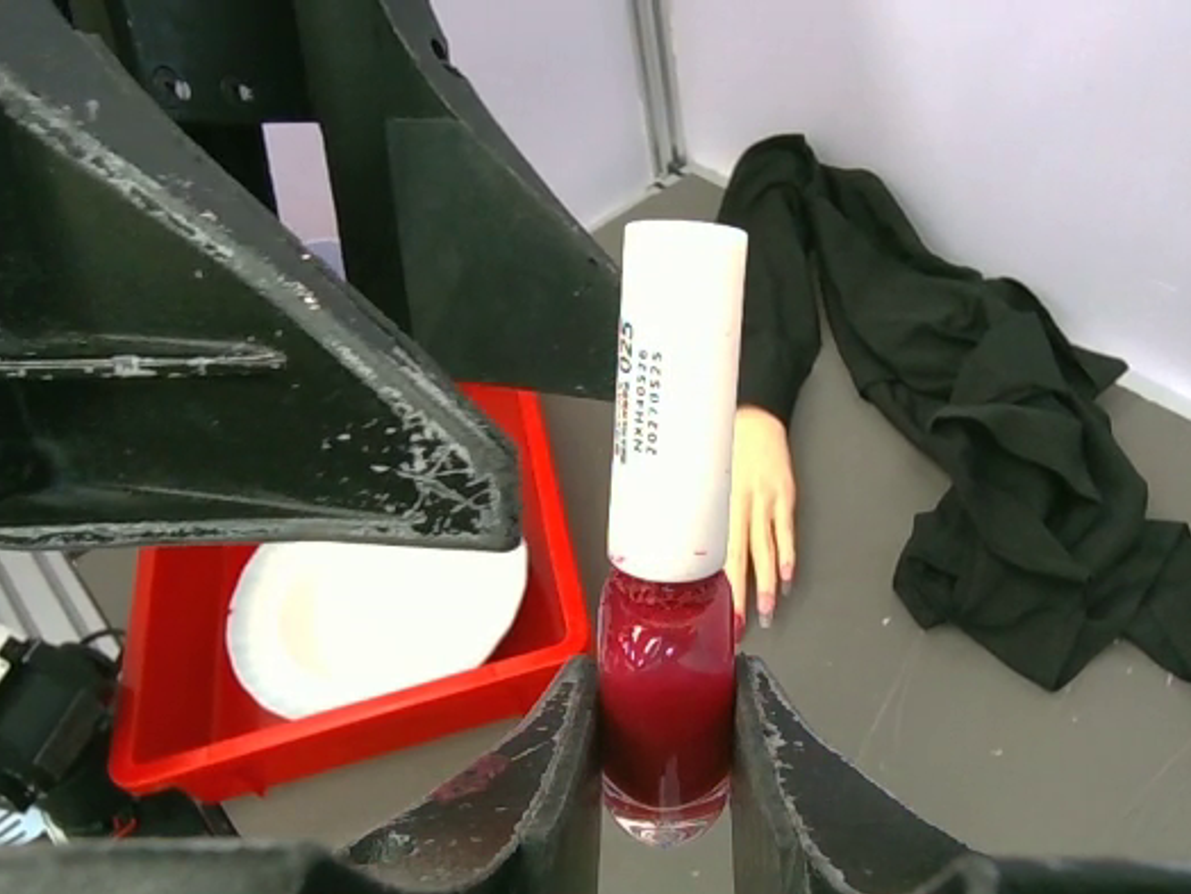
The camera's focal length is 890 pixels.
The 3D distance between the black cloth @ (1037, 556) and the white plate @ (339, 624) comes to 47.0 cm.
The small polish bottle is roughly 1.6 cm across.
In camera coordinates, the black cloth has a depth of 55.7 cm.
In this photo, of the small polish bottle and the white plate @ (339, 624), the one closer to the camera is the small polish bottle.
